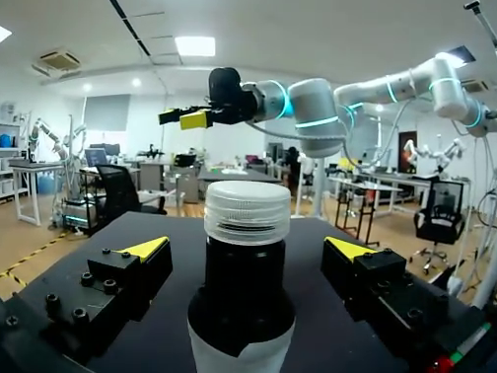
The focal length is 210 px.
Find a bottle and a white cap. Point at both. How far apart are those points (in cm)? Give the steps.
Bottle: at (241, 312), depth ≈ 7.9 cm
White cap: at (248, 213), depth ≈ 8.0 cm
Offset across the image ≈ 5.0 cm
Depth offset = 8.0 - 7.9 = 0.1 cm
Straight-line distance = √(offset across the image² + depth offset²) = √(5.0² + 0.1²) = 5.0 cm
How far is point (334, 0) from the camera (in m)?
1.431
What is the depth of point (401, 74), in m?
0.494
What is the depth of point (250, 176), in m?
1.988
